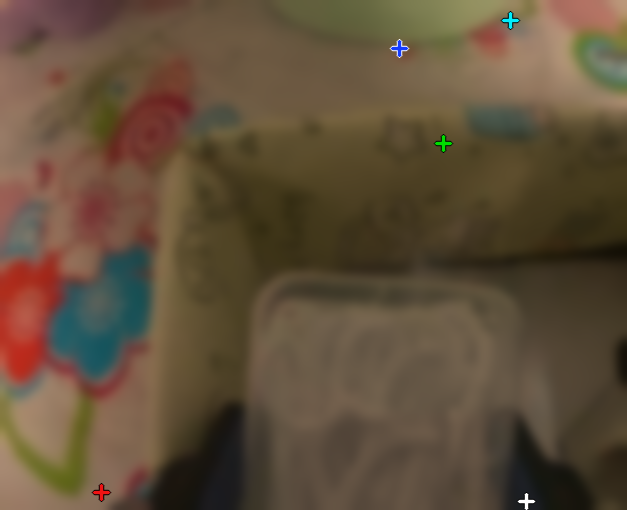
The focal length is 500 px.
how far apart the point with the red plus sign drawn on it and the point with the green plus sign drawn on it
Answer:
19.8 centimetres.
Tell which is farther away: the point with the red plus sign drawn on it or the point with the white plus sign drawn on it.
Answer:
The point with the red plus sign drawn on it.
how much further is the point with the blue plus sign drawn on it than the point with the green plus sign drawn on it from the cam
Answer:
13.9 centimetres.
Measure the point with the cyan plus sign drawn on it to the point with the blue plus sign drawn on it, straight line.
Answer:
8.2 centimetres.
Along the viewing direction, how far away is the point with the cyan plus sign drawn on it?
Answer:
27.5 centimetres.
